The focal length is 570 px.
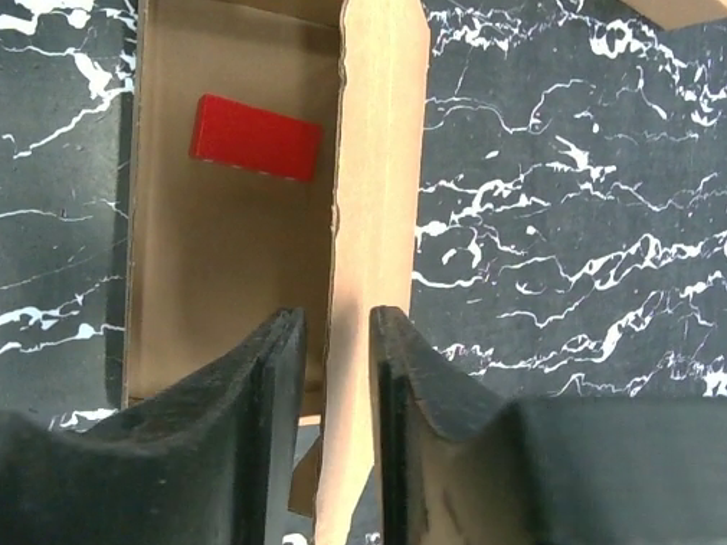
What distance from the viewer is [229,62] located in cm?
26.0

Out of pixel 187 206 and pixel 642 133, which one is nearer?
pixel 187 206

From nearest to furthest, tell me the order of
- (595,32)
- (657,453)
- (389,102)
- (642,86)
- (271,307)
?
1. (657,453)
2. (389,102)
3. (271,307)
4. (595,32)
5. (642,86)

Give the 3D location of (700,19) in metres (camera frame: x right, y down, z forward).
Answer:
(0.235, -0.177, 0.384)

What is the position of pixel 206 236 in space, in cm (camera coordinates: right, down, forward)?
(-7.5, -1.7, 26.9)

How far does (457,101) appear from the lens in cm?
33.1

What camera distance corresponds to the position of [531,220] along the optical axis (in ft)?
1.22

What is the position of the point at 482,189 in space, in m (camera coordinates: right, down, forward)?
(0.074, -0.052, 0.349)

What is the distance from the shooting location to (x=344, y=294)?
0.15 meters

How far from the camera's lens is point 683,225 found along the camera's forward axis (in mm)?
451

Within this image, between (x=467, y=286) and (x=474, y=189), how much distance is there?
6.1 centimetres

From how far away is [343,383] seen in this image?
0.16 meters

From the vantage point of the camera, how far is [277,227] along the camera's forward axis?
282mm

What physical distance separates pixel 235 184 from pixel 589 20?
27.0 cm

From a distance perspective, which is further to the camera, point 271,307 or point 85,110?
point 271,307

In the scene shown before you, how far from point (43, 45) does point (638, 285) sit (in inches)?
16.26

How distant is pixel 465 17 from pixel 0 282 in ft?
0.91

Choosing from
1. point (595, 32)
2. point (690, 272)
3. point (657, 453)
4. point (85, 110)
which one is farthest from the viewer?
point (690, 272)

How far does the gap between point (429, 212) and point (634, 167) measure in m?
0.19

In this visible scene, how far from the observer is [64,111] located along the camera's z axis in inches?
9.30

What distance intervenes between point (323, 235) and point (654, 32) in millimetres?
304

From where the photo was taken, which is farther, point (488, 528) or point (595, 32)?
point (595, 32)

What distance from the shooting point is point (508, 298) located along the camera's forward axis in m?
0.37
